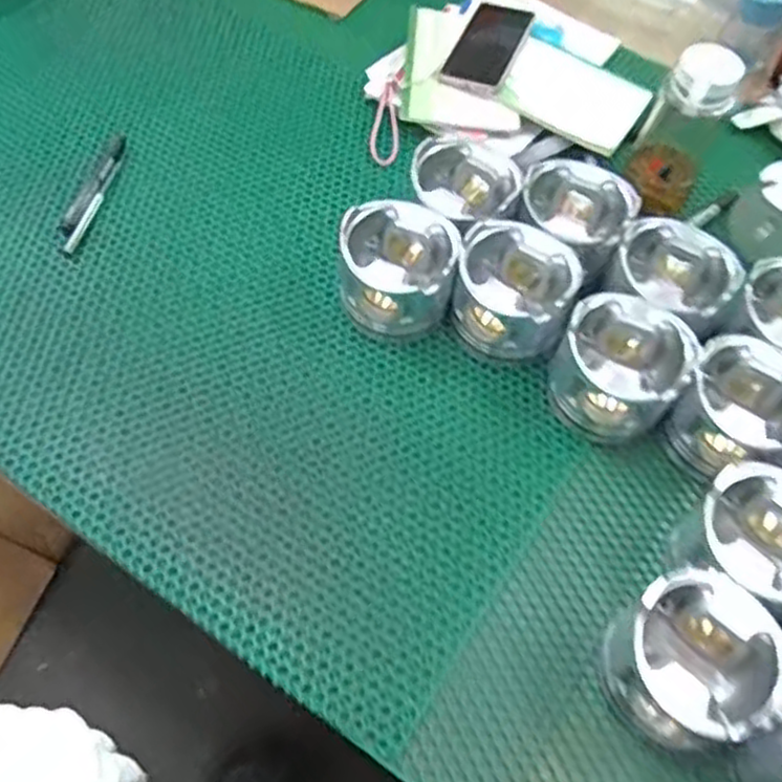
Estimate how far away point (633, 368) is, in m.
0.659
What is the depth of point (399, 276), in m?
0.713
